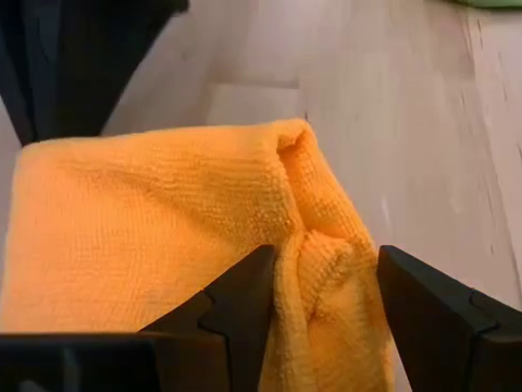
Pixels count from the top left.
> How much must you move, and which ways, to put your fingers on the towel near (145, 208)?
left by 63 mm, up by 10 mm, forward by 16 mm
